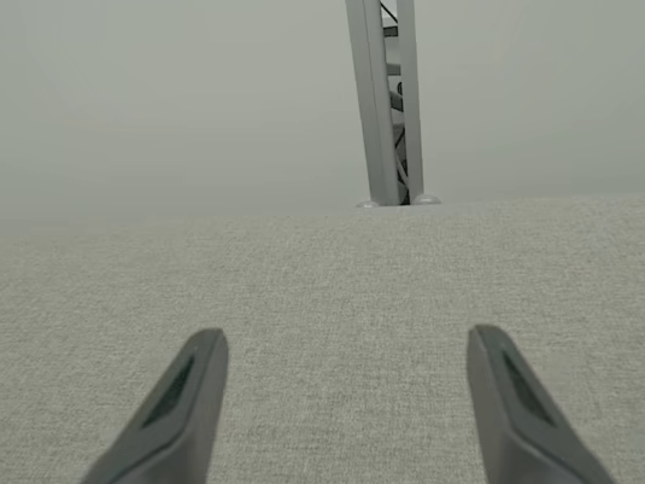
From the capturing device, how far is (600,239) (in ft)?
1.132

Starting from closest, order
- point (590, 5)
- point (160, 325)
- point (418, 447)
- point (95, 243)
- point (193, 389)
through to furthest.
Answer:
point (193, 389)
point (418, 447)
point (160, 325)
point (95, 243)
point (590, 5)

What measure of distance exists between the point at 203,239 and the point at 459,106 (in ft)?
1.259

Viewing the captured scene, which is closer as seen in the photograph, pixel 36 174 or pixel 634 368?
pixel 634 368

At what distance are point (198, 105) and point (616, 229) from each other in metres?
0.507

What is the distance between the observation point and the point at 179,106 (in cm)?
72.1

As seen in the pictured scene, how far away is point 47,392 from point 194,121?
48.0cm

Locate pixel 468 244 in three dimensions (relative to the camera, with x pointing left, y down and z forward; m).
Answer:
(-0.088, 0.001, 0.360)

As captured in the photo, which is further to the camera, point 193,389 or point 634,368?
point 634,368

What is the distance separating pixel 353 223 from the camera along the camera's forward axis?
0.414 meters

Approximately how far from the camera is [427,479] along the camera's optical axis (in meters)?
0.208

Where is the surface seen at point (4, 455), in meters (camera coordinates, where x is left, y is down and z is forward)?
(0.142, 0.095, 0.261)

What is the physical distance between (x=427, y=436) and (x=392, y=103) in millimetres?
526

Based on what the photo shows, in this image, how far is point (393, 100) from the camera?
69.5cm

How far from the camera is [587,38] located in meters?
0.617

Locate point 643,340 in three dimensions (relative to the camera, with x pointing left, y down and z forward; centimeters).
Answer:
(-14.2, 4.4, 25.6)

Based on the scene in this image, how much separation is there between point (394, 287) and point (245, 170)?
451mm

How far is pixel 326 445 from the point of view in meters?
0.229

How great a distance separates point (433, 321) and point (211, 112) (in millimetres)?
503

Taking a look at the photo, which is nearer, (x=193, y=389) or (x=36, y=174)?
(x=193, y=389)

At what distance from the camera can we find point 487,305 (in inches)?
11.63

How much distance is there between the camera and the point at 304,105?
0.700m

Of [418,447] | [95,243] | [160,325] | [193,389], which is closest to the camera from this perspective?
[193,389]
